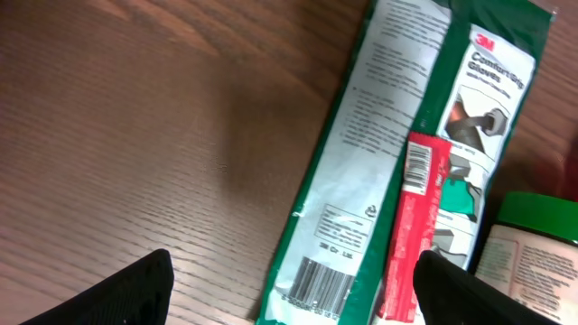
- the white barcode label at (x=418, y=161) max extent: 0.03 m.
- the white barcode label at (x=418, y=161) observed depth: 0.19 m.
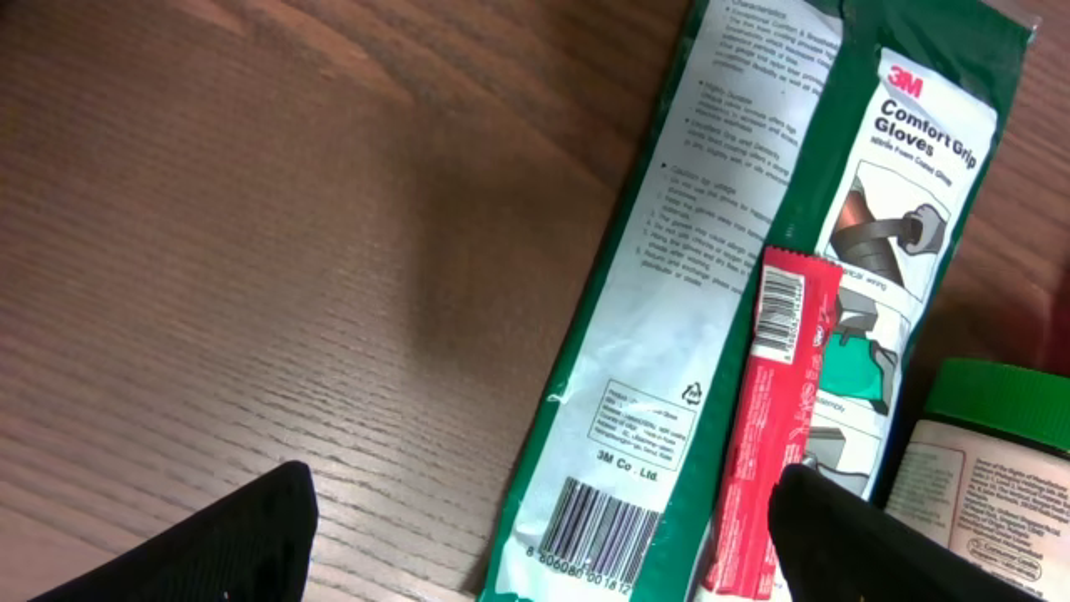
- the white barcode label at (x=781, y=283) observed depth: 0.19 m.
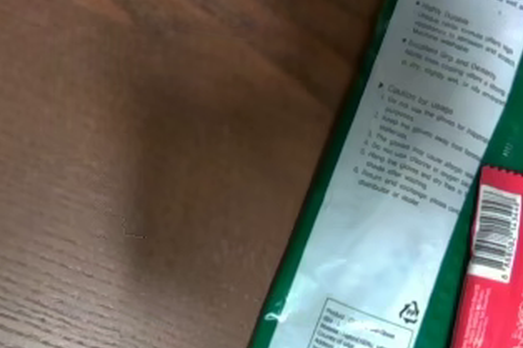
- the white barcode label at (x=498, y=203) observed depth: 0.19 m.
